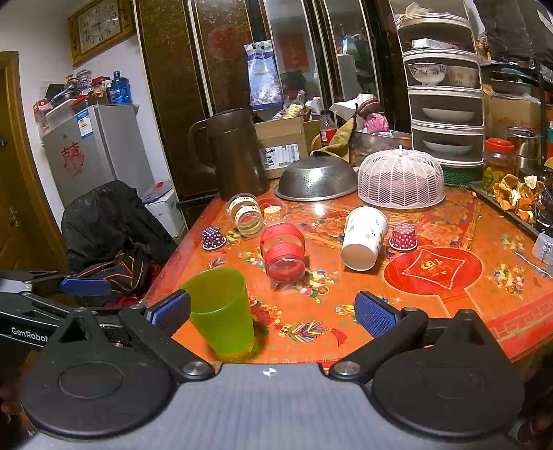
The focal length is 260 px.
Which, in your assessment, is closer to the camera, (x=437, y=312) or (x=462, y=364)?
(x=462, y=364)

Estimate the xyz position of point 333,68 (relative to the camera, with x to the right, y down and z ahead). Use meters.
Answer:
(0.301, -0.807, 1.069)

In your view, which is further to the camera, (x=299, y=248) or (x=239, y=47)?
(x=239, y=47)

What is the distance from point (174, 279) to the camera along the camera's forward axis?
42.1 cm

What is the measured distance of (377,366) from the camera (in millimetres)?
57

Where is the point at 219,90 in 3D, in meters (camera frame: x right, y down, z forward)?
(-0.261, -0.689, 1.118)

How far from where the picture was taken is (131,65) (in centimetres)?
140.1

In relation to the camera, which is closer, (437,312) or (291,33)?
(437,312)

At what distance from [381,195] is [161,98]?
1.186 metres

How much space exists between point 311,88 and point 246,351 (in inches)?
47.99

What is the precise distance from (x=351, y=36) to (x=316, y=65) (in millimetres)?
261

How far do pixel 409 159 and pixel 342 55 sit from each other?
911 millimetres

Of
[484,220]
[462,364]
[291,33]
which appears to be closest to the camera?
[462,364]

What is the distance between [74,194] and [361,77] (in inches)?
69.32

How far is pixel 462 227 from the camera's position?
38.3cm

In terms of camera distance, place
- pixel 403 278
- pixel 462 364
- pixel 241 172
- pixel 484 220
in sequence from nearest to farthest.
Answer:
pixel 462 364 → pixel 403 278 → pixel 484 220 → pixel 241 172

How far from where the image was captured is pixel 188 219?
143.3cm

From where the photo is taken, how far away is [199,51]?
101.5cm

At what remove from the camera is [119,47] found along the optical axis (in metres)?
1.322

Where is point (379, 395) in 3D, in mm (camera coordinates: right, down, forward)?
(23, 36, 44)

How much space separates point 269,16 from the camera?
0.945 m

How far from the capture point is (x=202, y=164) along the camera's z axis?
2.290ft

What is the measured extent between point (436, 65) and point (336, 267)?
53.8 centimetres
